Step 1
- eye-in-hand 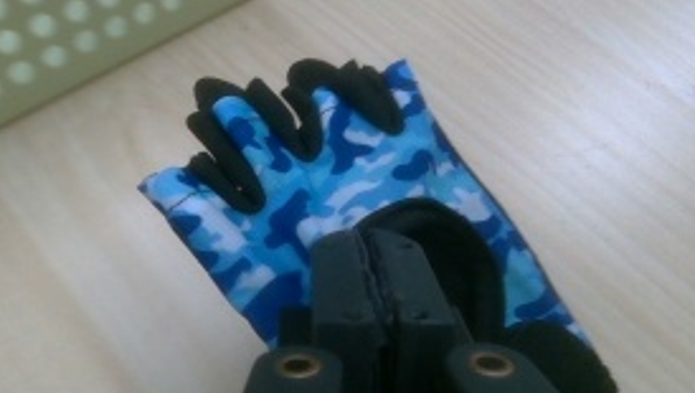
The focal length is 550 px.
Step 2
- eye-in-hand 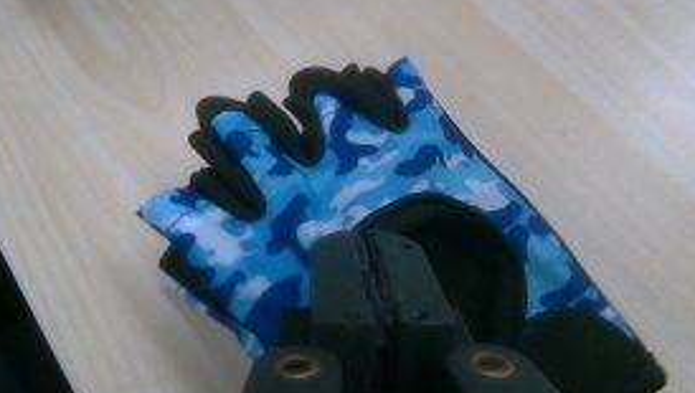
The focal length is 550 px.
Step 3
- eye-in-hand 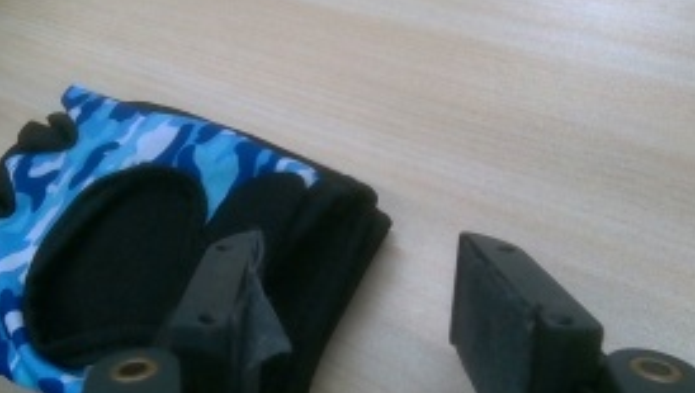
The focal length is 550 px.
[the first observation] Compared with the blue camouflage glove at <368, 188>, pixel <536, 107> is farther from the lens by 13.9 cm.
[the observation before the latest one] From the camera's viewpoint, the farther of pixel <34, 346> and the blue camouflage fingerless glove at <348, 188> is pixel <34, 346>.
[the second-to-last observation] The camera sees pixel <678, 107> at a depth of 21.3 cm.
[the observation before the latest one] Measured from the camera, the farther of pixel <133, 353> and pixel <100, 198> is pixel <100, 198>.
